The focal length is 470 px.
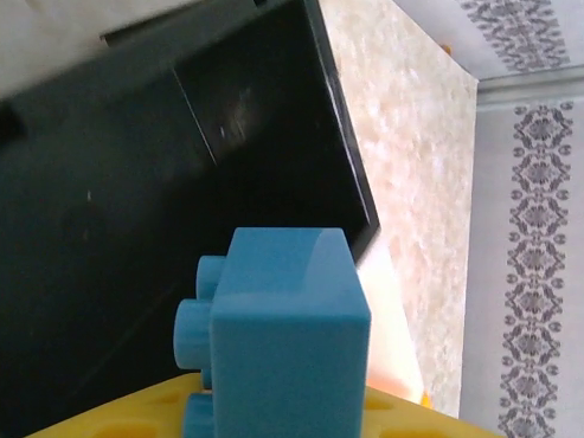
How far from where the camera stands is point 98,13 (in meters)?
0.184

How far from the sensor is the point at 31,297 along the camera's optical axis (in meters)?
0.161

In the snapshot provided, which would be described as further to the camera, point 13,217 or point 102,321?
point 102,321

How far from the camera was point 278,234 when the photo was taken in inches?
3.27

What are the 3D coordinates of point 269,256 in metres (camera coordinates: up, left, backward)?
(-0.006, 0.004, -0.073)

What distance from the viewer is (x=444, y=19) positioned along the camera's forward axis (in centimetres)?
48.3

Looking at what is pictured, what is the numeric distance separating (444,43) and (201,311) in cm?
55.0

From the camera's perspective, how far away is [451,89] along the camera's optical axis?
0.555 m

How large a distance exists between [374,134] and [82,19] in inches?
10.30

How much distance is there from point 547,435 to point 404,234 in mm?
414

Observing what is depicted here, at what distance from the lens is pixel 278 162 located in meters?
0.220

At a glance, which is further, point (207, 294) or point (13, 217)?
point (13, 217)

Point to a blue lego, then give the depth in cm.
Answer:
[282,369], 5.7 cm

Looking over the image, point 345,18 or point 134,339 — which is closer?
point 134,339

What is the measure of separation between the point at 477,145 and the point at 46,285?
66.4 centimetres

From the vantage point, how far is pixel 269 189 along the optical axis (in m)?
0.232

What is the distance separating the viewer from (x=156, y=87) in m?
0.206

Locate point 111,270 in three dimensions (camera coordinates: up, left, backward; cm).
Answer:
(-2.1, 7.5, -19.0)
